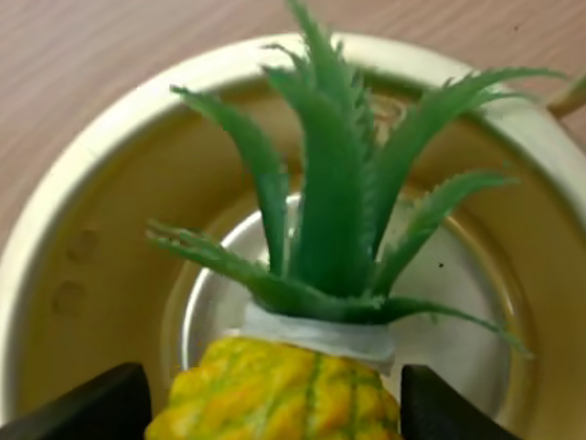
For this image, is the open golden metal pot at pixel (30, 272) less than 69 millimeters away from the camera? No
